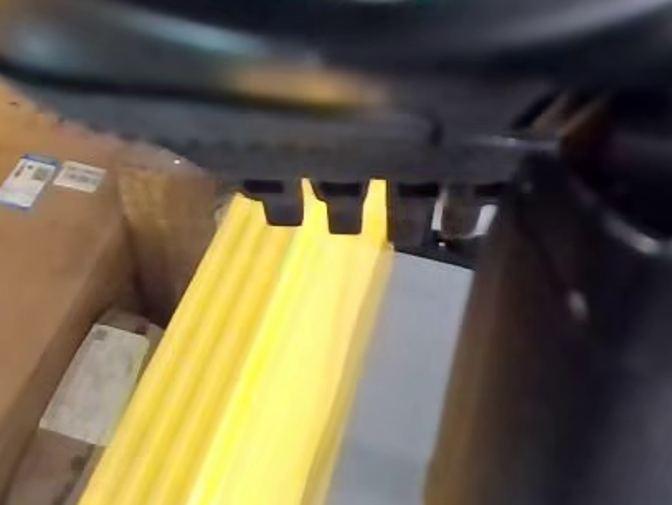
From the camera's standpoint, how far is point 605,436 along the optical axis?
0.144ft

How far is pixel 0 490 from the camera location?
393mm

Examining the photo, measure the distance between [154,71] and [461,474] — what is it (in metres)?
0.061

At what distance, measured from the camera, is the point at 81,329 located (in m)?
0.453

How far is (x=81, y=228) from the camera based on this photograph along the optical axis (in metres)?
0.494

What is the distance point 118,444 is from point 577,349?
0.717 feet

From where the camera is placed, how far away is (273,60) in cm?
4.9

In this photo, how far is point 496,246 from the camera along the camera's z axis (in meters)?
0.060

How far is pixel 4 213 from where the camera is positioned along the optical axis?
51.4 cm

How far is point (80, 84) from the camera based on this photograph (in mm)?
56

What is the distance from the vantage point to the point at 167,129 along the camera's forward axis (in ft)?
0.200

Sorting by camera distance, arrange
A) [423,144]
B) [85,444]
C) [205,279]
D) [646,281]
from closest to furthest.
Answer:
[646,281] < [423,144] < [205,279] < [85,444]

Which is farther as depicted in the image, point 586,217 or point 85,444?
point 85,444

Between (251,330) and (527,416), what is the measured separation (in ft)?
0.623

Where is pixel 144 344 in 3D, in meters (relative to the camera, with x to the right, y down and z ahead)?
(-0.162, 0.079, 0.434)

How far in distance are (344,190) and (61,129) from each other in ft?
1.757

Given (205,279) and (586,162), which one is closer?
(586,162)

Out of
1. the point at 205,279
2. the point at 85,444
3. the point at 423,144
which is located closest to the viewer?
the point at 423,144

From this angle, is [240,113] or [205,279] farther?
[205,279]

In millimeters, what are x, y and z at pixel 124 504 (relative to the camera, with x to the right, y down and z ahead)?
(-85, 102, 203)

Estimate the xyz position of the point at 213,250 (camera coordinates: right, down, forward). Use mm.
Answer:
(-60, -1, 251)

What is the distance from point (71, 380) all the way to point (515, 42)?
0.465 m

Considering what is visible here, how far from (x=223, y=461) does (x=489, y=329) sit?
18.7 cm
